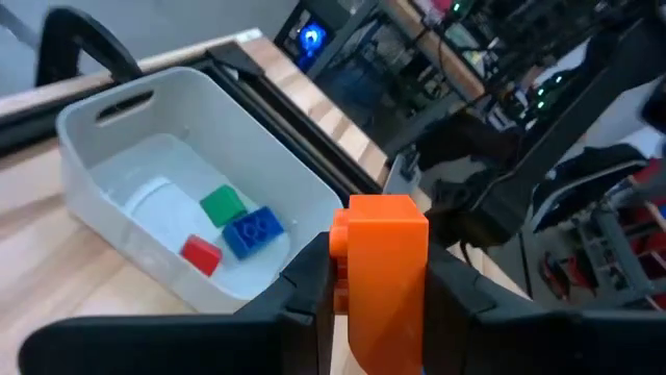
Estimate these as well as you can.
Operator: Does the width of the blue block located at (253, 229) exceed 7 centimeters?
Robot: nope
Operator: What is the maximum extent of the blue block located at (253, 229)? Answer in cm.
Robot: about 5.0 centimeters
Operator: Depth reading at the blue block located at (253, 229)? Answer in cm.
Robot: about 31.2 centimeters
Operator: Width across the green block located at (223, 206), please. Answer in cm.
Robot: about 3.2 centimeters
